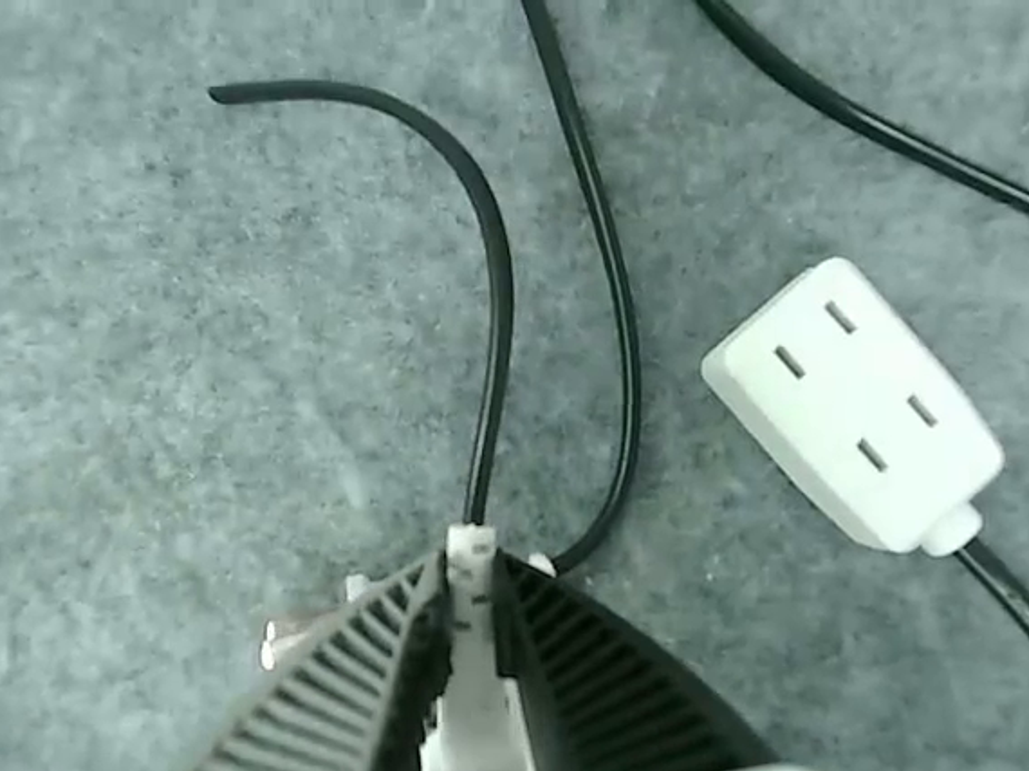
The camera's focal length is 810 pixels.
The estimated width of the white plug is 3.2 centimetres.
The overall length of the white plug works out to 5.8 centimetres.
